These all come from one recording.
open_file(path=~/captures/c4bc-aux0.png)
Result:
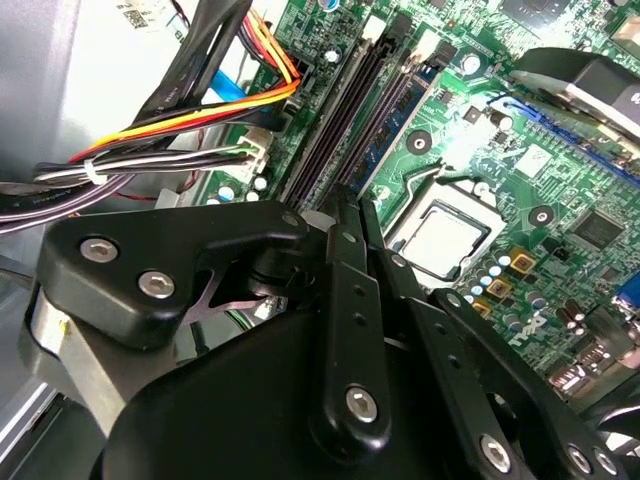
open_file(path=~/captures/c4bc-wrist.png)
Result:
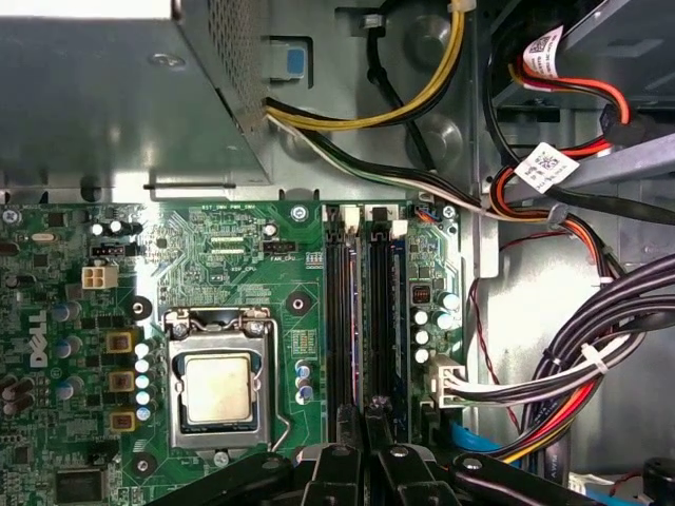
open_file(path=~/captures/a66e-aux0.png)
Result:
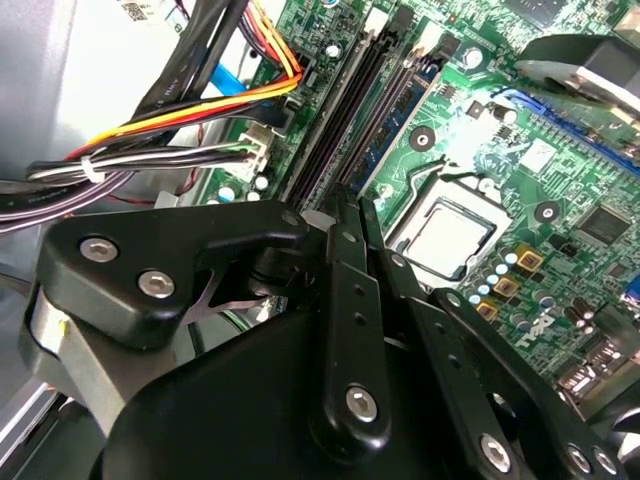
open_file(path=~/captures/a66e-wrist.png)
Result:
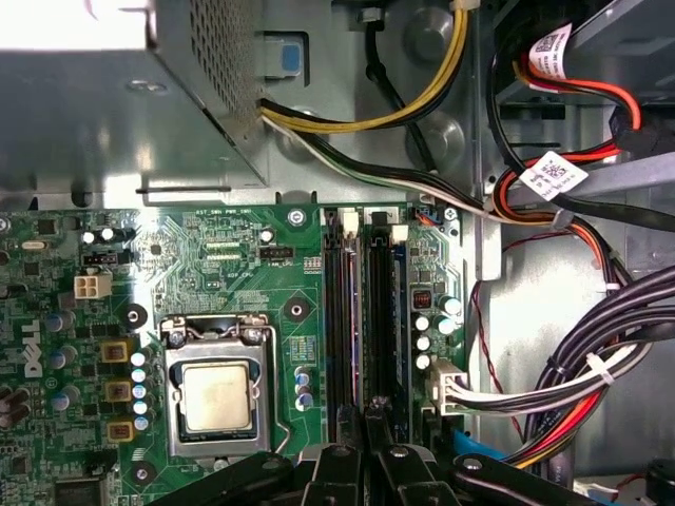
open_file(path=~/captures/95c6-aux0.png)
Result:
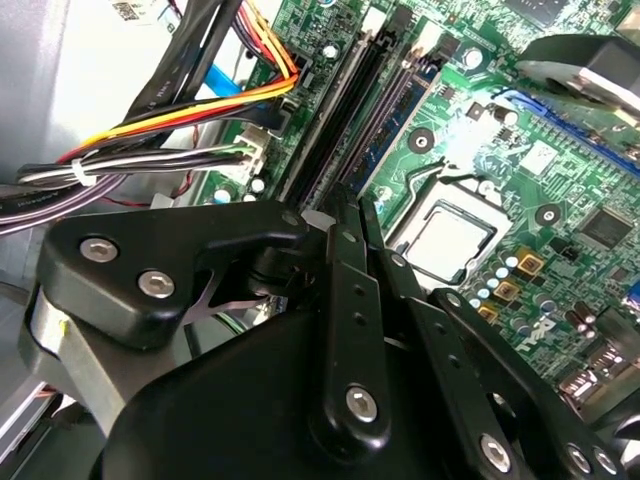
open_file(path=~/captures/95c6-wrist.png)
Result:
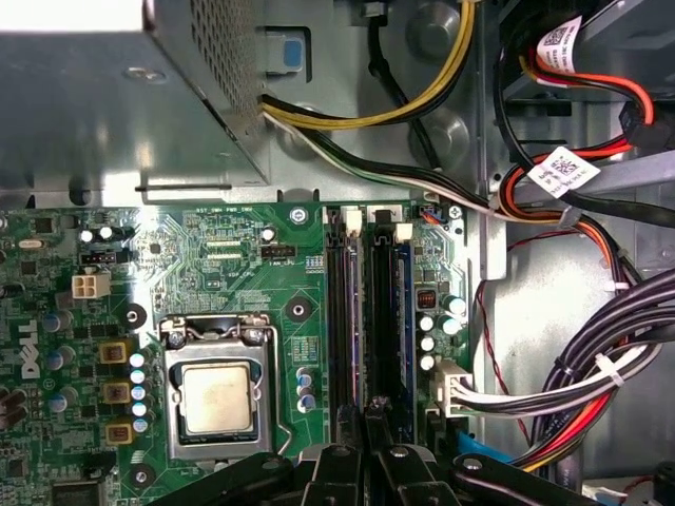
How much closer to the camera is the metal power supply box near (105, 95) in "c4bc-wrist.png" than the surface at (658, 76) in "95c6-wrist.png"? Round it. 3 inches.
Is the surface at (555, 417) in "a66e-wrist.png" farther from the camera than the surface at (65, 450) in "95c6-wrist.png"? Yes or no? No.
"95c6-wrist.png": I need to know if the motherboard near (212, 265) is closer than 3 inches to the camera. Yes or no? No.
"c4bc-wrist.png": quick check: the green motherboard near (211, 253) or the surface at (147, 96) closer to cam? The surface at (147, 96).
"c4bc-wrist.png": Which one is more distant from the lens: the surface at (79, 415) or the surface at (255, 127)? The surface at (79, 415).
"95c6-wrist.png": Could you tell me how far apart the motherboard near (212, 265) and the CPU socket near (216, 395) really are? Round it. 2 inches.
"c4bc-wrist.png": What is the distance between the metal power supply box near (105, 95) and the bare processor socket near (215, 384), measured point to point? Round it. 6 inches.
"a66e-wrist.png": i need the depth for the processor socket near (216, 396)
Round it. 8 inches.
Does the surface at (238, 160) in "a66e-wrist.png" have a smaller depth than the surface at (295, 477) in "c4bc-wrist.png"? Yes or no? No.
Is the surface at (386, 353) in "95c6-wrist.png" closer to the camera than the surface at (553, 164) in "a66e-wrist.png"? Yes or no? No.
